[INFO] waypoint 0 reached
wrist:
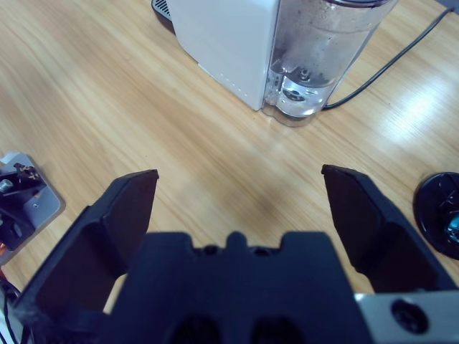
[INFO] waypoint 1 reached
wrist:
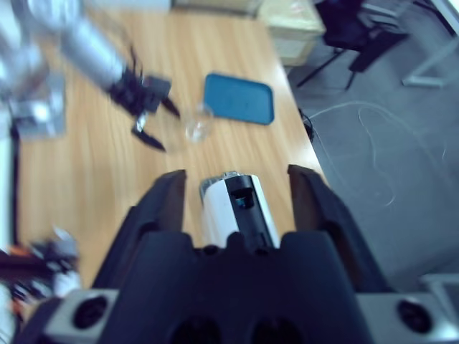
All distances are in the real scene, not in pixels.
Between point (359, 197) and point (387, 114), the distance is 107 centimeters.
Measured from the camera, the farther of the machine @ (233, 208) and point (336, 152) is point (336, 152).
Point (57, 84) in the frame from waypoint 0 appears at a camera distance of 33 centimeters.
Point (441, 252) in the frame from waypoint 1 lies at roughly 164 centimeters from the camera.
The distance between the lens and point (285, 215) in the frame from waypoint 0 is 26 centimeters.
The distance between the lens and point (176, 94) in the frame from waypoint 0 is 32 centimeters.
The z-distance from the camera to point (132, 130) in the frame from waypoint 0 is 30 centimeters.
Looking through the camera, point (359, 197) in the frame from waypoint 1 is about 165 centimeters away.
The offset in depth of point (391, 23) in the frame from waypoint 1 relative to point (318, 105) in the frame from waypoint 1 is -50 centimeters.
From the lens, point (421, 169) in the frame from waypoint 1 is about 194 centimeters away.
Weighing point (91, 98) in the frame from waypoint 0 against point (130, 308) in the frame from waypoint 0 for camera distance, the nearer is point (130, 308) in the frame from waypoint 0.
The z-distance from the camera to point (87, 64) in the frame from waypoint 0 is 34 centimeters.
